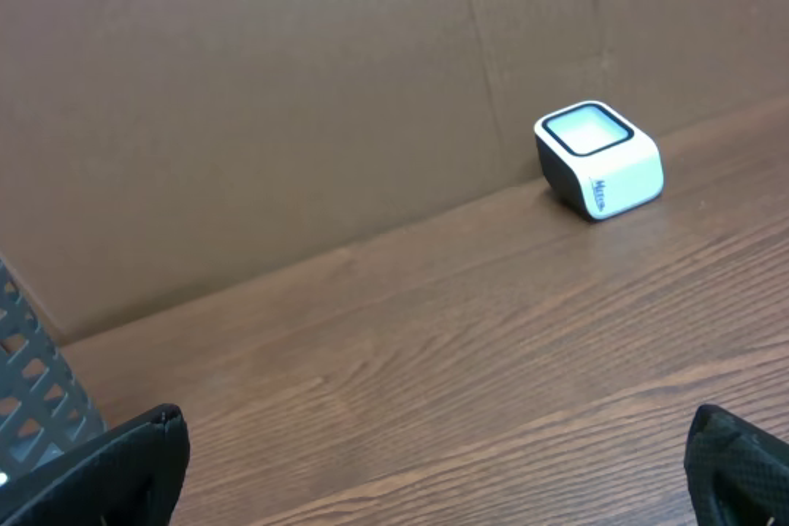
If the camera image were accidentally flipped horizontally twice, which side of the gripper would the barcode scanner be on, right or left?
right
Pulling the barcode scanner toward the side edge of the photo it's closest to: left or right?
right
